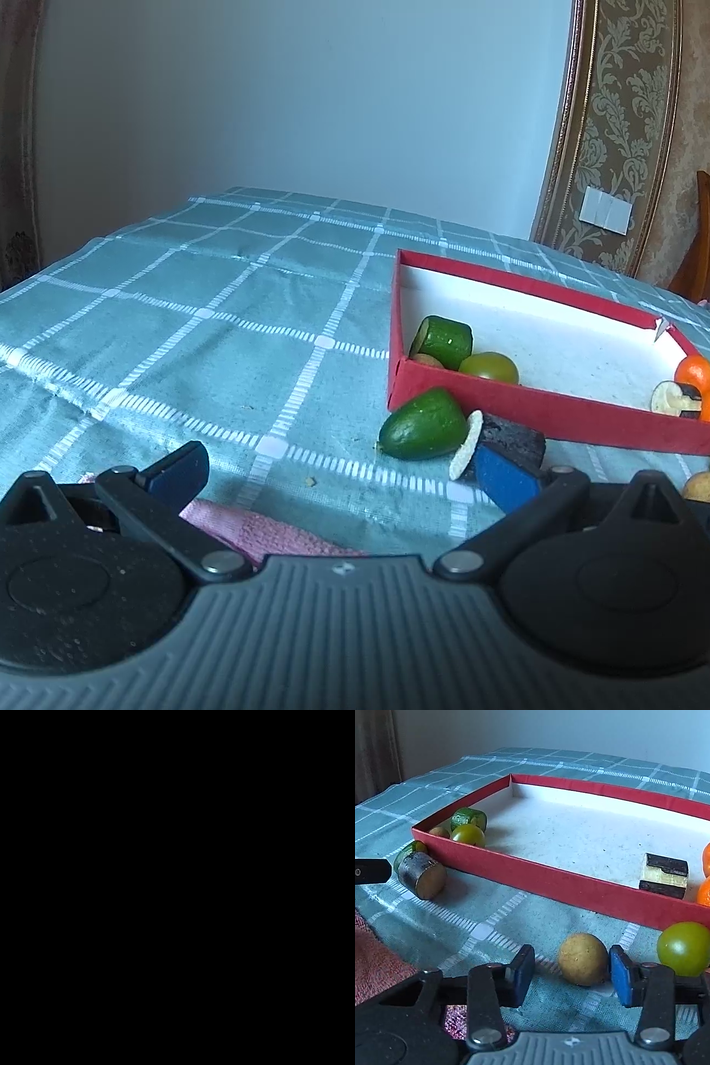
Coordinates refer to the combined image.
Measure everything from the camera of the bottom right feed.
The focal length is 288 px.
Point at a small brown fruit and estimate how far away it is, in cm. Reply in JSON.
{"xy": [583, 959], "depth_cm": 14.7}
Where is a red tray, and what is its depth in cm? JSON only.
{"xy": [574, 884], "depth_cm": 19.6}
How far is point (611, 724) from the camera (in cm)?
78.8
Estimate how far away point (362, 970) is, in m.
0.138
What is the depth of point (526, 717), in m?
0.827
